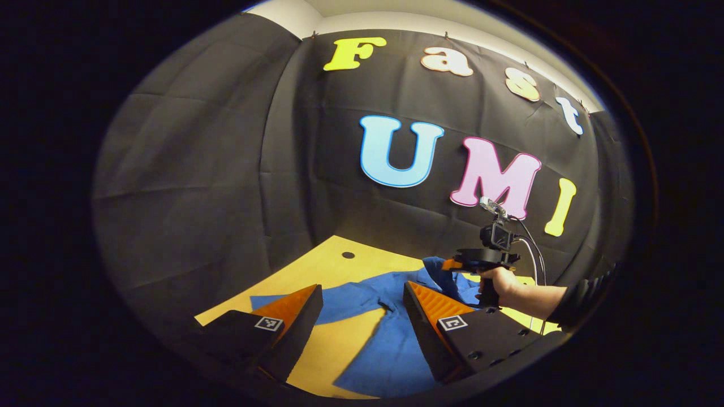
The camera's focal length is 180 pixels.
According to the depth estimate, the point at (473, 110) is 51.5 centimeters from the camera.
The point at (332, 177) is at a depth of 79.7 centimeters.
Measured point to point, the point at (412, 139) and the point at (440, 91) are 28.0 centimeters apart.
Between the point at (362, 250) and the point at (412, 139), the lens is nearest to the point at (412, 139).
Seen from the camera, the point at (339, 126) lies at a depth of 70.6 centimeters.
